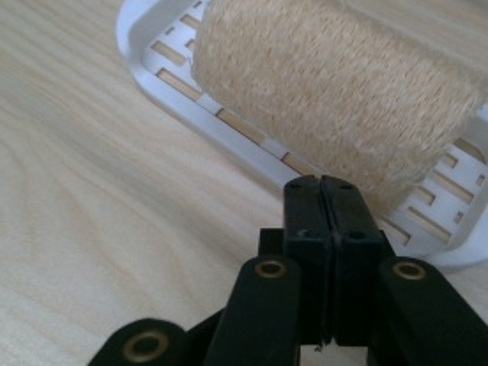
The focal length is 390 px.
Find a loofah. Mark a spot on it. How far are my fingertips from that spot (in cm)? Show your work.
Where the fingertips would meet: at (309, 200), depth ≈ 11.2 cm
Loofah: at (358, 96), depth ≈ 10.2 cm
Forward = object depth − fingertip depth = 10.2 − 11.2 = -1.0 cm
Right of the fingertips ≈ 1.2 cm
Down from the fingertips ≈ -2.8 cm
Straight-line distance = √(forward² + right² + down²) = √((-1.0)² + 1.2² + (-2.8)²) = 3.2 cm
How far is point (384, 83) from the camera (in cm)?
10.0
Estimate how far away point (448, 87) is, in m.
0.10
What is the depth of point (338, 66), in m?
0.10
